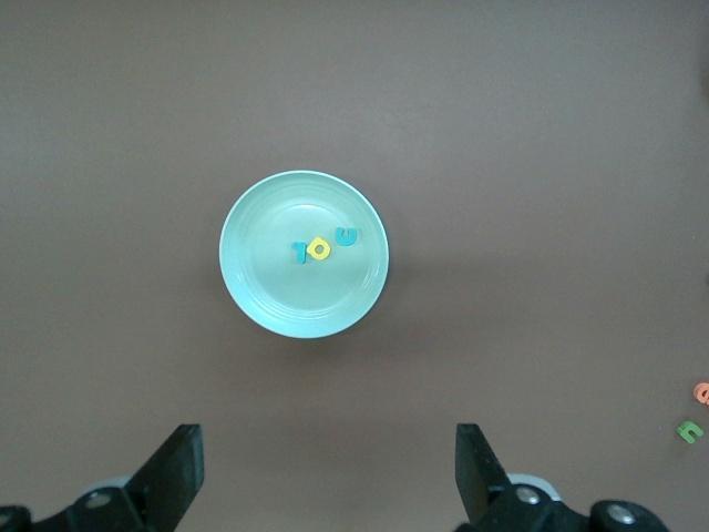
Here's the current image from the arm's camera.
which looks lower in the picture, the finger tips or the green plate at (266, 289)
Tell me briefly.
The finger tips are lower in the picture.
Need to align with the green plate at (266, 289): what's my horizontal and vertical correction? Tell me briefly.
Correction is 0.103 metres to the left and 0.007 metres up.
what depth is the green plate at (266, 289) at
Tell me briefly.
About 0.529 metres.
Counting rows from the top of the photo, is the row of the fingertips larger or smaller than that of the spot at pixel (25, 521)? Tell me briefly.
The row number is smaller for the fingertips.
